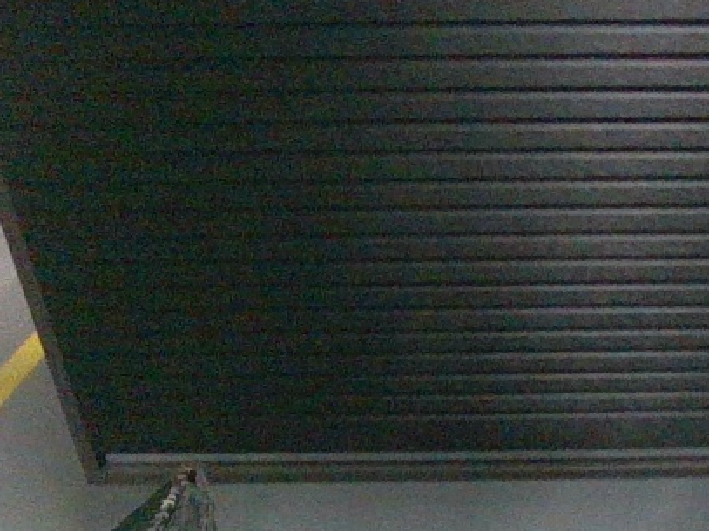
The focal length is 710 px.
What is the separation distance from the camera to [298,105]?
0.549 meters

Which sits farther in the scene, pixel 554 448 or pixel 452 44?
pixel 554 448

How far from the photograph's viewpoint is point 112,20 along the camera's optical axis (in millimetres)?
541

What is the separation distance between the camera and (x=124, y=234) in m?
0.605

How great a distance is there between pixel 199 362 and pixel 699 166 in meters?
0.459

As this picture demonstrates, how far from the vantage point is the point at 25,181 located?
23.50 inches

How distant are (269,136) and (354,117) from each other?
67 millimetres

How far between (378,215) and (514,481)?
0.340 m

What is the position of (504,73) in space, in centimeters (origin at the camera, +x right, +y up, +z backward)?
(11.1, 14.1, -52.5)

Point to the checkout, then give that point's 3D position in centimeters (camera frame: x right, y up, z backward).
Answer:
(467, 183), at (9.0, 6.4, -55.7)

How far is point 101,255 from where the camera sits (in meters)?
0.617

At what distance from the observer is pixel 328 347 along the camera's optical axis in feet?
2.076

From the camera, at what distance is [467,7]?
0.509m

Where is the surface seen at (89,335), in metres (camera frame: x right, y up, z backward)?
(-0.235, -0.064, -0.652)

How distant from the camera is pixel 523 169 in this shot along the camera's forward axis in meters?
0.548

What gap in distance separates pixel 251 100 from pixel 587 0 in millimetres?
253
